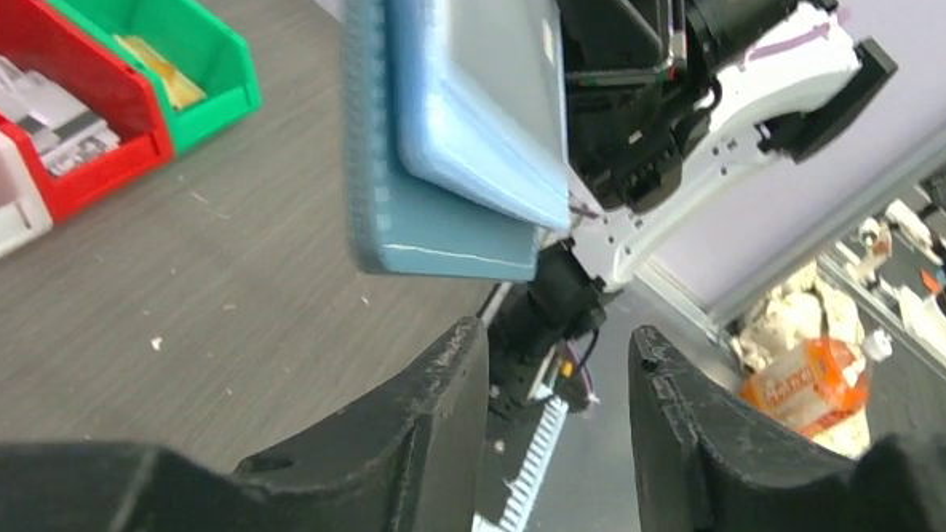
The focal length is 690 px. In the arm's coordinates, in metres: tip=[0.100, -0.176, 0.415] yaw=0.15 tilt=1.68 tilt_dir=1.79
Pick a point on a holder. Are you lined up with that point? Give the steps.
Holder: at (449, 66)
Where the gripper would land if it went straight down: below the picture
Gap right in the picture ≈ -0.052 m
Gap up in the picture ≈ -0.025 m (measured in the arm's xy plane; from this camera angle, the point appears above the landing spot)
Picture right, in the arm's axes = (cos(yaw), sin(yaw)) = (cos(0.15), sin(0.15)) = (0.989, 0.149)
Picture up, in the arm's axes = (-sin(yaw), cos(yaw)) = (-0.149, 0.989)
Move = gap right × picture right + gap up × picture up = -0.052 × (0.989, 0.149) + (-0.025) × (-0.149, 0.989) = (-0.048, -0.032) m
New position = tip + move = (0.100, -0.176) + (-0.048, -0.032) = (0.052, -0.208) m
Distance to move = √((-0.048)² + (-0.032)²) = 0.058 m
Lined up (within 0.02 m)? 0.058 ≥ 0.02, so no
